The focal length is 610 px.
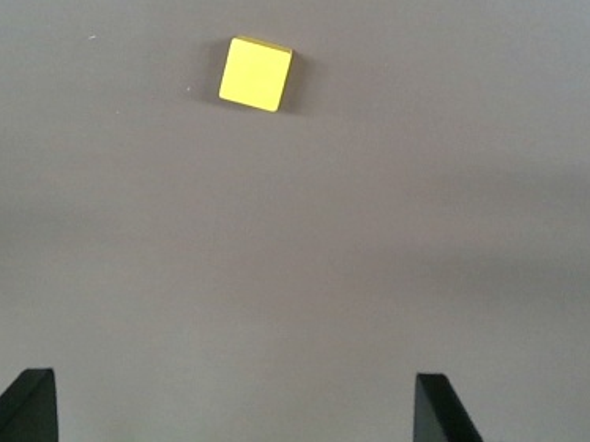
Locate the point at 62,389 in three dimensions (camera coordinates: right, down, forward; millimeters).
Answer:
(-245, 175, 651)

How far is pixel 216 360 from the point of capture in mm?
634

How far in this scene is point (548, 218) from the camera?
1.876 ft

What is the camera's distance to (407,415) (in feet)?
2.13

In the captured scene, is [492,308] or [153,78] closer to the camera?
[153,78]

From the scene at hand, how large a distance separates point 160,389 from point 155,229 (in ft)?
0.58

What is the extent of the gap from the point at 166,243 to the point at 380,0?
0.982 ft

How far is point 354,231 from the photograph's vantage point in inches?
22.88

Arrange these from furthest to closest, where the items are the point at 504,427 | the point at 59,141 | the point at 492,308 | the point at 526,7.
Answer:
the point at 504,427 > the point at 492,308 > the point at 59,141 > the point at 526,7

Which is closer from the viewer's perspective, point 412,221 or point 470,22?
point 470,22

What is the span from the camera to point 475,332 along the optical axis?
61.4 centimetres

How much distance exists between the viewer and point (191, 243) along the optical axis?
590mm

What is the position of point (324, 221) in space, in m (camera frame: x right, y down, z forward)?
(0.027, 0.000, 0.579)

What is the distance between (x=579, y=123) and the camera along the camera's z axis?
54.0 centimetres

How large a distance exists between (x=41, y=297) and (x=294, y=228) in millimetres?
265

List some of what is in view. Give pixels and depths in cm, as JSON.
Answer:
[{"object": "block", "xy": [254, 74], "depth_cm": 48.6}]

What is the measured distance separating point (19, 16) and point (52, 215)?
187 millimetres

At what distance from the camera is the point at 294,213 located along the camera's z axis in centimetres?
57.6
